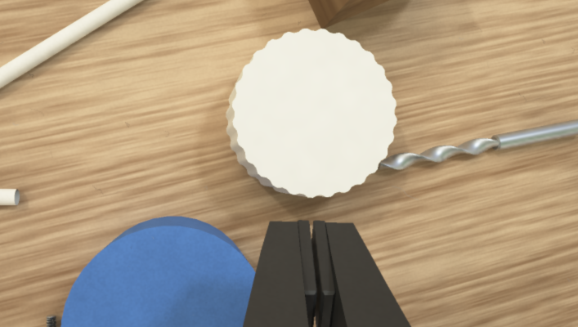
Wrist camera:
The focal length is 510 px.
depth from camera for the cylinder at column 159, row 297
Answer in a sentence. That's 13.1 cm.
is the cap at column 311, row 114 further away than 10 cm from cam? Yep.
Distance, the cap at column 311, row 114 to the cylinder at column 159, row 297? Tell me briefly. roughly 6.6 cm
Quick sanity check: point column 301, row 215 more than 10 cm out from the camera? Yep.
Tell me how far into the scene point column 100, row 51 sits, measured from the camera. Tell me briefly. Roughly 16.1 cm from the viewpoint.
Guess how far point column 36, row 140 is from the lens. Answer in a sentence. The camera is 15.6 cm from point column 36, row 140.
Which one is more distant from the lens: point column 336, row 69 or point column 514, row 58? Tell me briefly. Point column 514, row 58, by depth.
